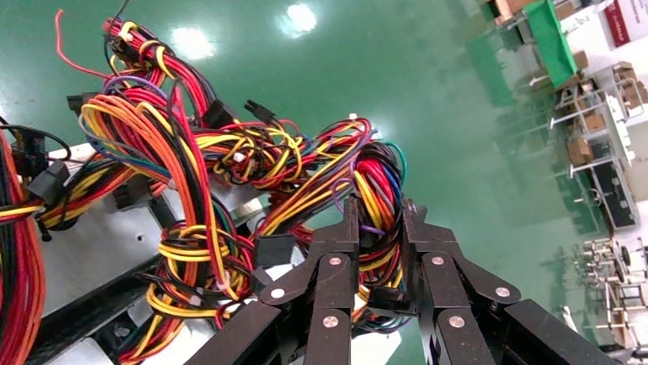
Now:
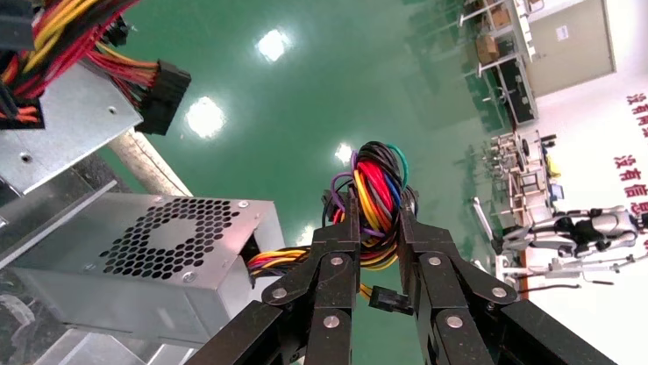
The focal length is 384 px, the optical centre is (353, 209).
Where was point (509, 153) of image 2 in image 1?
[605, 261]
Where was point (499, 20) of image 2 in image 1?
[593, 124]
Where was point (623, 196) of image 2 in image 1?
out of view
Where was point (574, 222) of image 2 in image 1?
out of view
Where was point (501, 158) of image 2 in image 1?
[595, 264]
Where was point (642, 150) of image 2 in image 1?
out of view
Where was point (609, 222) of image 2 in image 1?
out of view
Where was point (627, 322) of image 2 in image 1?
out of view
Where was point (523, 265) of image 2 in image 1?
out of view
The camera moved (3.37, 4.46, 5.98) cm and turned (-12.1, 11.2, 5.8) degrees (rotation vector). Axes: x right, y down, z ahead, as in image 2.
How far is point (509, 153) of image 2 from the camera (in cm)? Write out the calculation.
Same point in image 1: (605, 261)
Lens distortion: small
With the camera's turn undone = (605, 261) rotated by (12.1, -11.2, -5.8) degrees = (508, 159)
Shift in y = 159 − 153 = 6 px, too small to triangulate
Depth ≈ 427.5 cm
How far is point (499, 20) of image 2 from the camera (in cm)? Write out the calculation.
Same point in image 1: (593, 124)
Lens distortion: small
With the camera's turn undone = (593, 124) rotated by (12.1, -11.2, -5.8) degrees = (499, 26)
Shift in y = 26 − 20 = 6 px, too small to triangulate
Depth ≈ 429.0 cm
